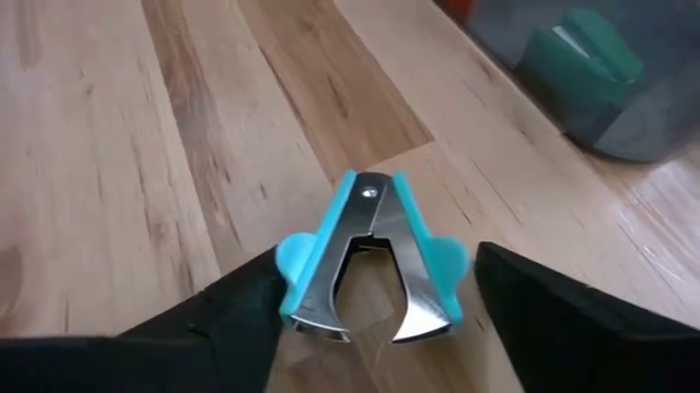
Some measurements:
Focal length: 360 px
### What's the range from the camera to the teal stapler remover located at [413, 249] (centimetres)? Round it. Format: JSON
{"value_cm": 9}

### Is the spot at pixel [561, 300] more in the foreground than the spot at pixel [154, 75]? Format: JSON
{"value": true}

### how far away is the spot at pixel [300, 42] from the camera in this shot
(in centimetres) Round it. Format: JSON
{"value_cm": 15}

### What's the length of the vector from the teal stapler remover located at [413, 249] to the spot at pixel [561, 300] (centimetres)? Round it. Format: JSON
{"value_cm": 3}

